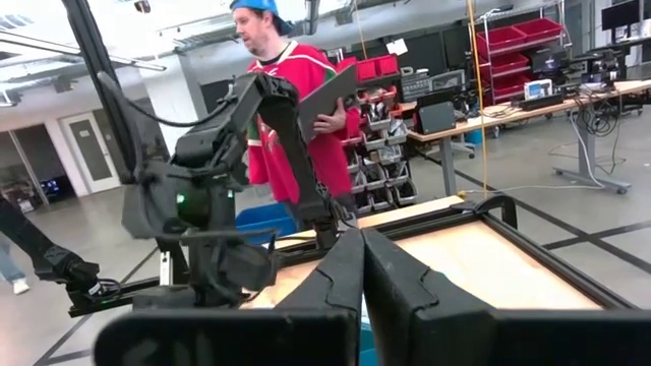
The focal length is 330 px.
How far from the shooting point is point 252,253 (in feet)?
1.281

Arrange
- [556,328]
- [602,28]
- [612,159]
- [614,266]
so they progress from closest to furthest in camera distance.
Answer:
1. [556,328]
2. [614,266]
3. [612,159]
4. [602,28]

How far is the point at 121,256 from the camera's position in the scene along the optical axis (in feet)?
10.541

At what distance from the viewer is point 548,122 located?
477.0 cm

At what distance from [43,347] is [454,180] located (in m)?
3.209

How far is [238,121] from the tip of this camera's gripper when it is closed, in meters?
0.371

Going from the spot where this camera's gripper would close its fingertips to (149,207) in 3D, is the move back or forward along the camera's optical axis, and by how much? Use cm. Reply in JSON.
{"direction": "forward", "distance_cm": 22.1}

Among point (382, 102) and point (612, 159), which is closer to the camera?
point (382, 102)

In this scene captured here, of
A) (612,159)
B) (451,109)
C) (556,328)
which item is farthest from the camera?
(612,159)

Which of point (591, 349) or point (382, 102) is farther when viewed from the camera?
point (382, 102)

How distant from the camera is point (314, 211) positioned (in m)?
0.750

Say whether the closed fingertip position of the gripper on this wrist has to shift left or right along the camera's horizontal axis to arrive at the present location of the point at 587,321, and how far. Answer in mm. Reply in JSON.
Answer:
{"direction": "right", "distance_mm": 17}

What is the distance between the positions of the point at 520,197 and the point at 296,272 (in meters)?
2.644

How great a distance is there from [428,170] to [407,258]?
391.4cm

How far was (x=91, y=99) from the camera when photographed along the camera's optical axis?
15.245 feet

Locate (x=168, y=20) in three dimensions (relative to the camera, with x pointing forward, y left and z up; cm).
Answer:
(442.6, 213.8, 222.5)

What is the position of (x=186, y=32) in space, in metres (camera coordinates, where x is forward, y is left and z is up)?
(4.789, 2.043, 2.241)

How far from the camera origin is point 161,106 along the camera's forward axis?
5053 millimetres

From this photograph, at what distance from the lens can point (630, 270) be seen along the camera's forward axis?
167.5cm

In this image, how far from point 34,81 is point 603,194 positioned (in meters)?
6.657

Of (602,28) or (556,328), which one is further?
(602,28)

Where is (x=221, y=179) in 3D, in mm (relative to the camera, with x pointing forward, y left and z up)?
(391, 125, 7)

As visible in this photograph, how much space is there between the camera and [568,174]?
2892mm

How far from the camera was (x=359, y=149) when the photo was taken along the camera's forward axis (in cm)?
241.6

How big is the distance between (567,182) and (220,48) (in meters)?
4.675

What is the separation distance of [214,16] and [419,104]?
12.020 ft

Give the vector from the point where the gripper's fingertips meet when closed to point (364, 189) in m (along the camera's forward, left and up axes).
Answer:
(2.322, -0.268, -0.011)
